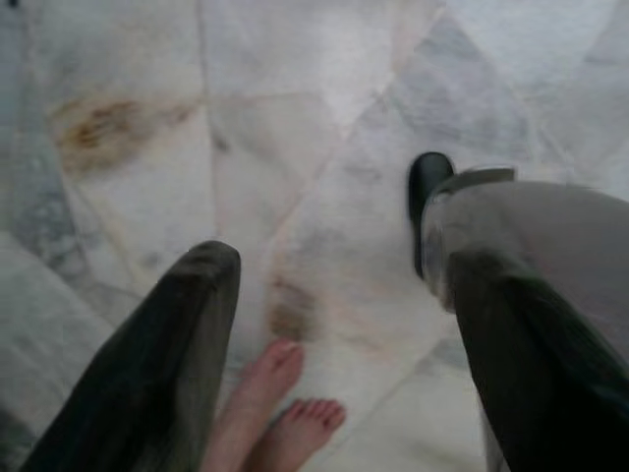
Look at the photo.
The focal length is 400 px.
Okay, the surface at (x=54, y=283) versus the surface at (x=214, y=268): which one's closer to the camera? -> surface at (x=214, y=268)
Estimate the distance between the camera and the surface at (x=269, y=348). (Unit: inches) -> 22.1
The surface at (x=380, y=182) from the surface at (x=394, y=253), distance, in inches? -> 4.4
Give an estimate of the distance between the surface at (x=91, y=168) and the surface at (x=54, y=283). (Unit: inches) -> 8.7
